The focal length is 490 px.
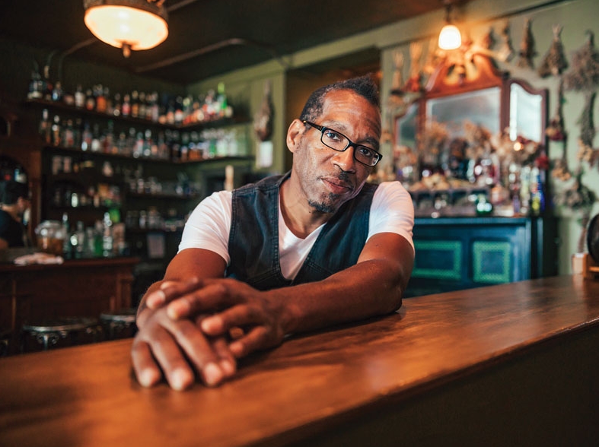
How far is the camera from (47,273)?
130 inches

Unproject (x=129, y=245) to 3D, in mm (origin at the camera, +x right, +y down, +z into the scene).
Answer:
(-2273, 299, 6548)

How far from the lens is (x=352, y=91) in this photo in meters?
1.42

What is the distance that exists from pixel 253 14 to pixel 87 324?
3.48 m

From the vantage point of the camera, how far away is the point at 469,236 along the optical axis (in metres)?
4.01

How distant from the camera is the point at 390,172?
5011 mm

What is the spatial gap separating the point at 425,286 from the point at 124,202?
4010mm

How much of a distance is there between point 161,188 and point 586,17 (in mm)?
5294

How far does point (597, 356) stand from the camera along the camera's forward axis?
42.3 inches

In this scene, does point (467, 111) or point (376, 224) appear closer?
point (376, 224)

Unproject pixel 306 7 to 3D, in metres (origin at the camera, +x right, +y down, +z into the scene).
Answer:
(0.07, -2.09, 4.70)

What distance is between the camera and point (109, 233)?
4.22m

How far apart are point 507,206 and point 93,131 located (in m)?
5.07

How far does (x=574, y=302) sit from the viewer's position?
125cm

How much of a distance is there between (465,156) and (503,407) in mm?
4037

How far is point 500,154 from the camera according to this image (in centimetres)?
417

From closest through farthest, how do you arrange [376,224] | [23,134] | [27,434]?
[27,434] < [376,224] < [23,134]

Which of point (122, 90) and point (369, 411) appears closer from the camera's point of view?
point (369, 411)

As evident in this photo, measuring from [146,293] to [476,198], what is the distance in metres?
3.84

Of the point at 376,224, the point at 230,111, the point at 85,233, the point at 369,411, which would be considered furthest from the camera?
the point at 230,111

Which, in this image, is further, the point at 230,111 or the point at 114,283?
the point at 230,111

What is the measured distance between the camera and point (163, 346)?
579 millimetres

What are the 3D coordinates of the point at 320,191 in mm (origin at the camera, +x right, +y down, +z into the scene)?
(59, -90, 1396)
